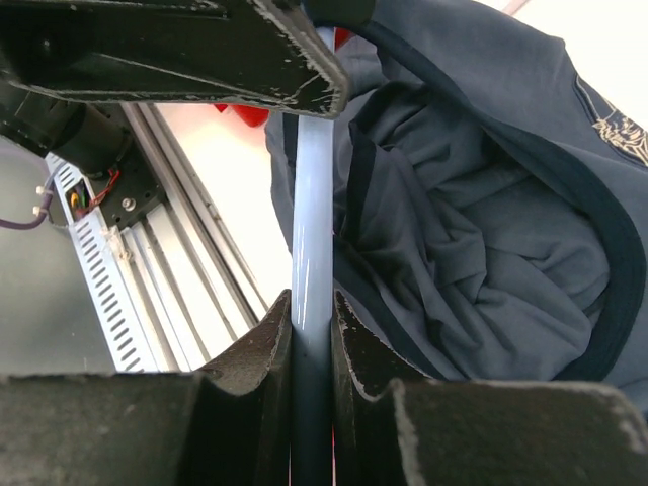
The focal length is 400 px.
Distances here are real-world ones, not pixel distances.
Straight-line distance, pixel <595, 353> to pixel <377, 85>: 23.7 cm.
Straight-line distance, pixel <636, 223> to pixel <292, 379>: 20.7 cm.
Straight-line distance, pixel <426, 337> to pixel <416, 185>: 9.1 cm.
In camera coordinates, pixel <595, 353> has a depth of 20.8 cm.
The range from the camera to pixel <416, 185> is 24.3 cm.
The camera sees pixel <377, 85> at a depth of 31.5 cm.
